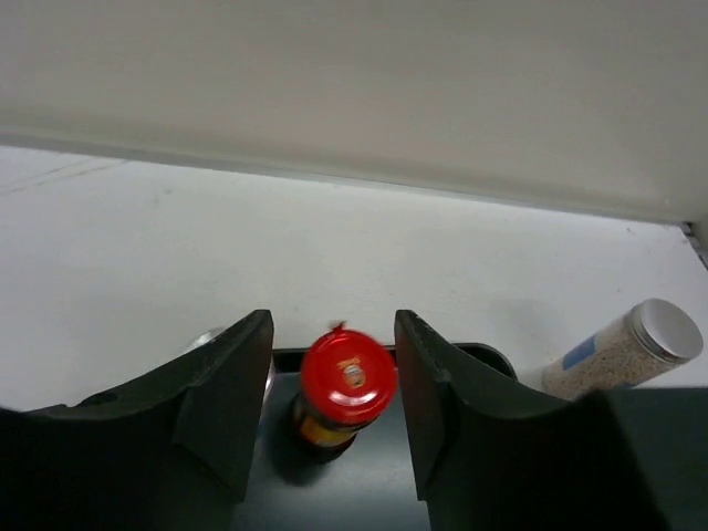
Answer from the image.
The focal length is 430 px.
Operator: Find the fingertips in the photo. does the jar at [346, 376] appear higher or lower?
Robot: lower
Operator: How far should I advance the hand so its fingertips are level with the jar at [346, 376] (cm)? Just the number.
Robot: 4.9
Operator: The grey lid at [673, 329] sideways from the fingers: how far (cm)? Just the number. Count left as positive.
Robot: -28.5
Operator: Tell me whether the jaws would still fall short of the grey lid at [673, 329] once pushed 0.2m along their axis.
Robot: nope
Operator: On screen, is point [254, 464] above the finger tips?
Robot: nope
